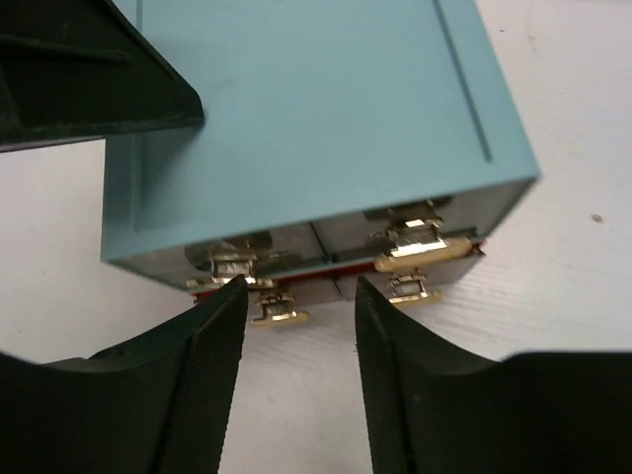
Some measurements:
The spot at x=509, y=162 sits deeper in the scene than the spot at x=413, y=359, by 0.060 m.
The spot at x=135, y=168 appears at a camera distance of 0.155 m.
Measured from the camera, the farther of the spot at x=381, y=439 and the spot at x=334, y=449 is the spot at x=334, y=449.
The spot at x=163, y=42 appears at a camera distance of 0.178 m.
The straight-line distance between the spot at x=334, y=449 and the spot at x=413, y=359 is 0.206 m.
